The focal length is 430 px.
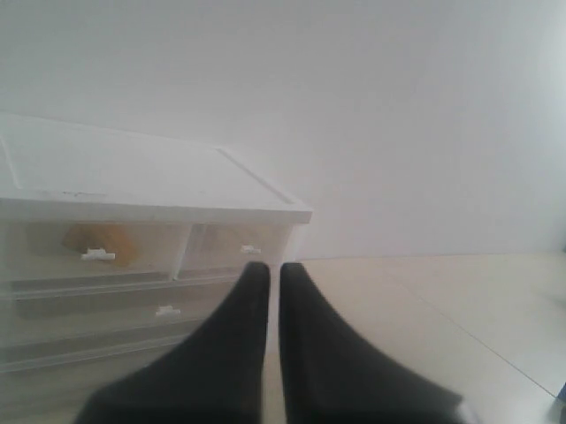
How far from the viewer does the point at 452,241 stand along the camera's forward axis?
1.218 m

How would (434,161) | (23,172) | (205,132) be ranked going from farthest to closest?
(434,161) → (205,132) → (23,172)

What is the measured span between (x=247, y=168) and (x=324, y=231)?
33.9 cm

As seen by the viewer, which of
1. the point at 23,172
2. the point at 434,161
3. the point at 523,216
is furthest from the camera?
the point at 523,216

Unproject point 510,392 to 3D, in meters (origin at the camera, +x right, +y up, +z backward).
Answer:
(0.384, -0.335, -0.735)

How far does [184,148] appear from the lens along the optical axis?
0.639 m

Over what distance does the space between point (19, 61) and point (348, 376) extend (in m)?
0.565

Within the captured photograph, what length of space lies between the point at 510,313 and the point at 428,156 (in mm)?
428

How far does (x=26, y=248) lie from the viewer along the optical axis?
0.384m

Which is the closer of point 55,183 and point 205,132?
point 55,183

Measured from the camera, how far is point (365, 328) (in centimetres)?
78.4

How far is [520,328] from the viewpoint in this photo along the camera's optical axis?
0.983 metres

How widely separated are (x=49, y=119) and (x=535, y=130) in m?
1.136

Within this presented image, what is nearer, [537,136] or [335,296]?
[335,296]

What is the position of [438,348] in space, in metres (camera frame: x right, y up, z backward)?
(0.284, -0.282, -0.794)

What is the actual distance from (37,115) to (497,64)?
890mm

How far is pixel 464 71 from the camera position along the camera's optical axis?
0.906 m

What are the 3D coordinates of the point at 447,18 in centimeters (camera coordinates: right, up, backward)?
(30.8, 32.1, -81.3)

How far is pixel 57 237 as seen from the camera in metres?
0.394

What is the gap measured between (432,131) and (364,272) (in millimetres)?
349

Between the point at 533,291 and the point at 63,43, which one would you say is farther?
the point at 533,291

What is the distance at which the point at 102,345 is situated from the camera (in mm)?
472

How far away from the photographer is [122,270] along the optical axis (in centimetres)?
44.8
